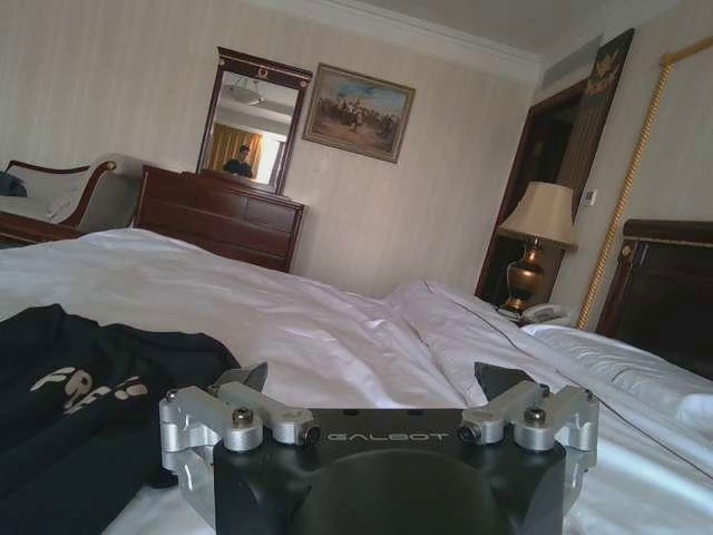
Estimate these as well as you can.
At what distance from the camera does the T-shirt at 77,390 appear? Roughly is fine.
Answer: It's 52 cm away.
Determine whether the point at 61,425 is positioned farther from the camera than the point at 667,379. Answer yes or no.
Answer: no
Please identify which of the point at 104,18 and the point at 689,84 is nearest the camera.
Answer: The point at 689,84 is closest.
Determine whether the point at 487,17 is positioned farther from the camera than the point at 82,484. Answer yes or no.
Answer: yes
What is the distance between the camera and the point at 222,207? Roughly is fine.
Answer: About 312 cm.
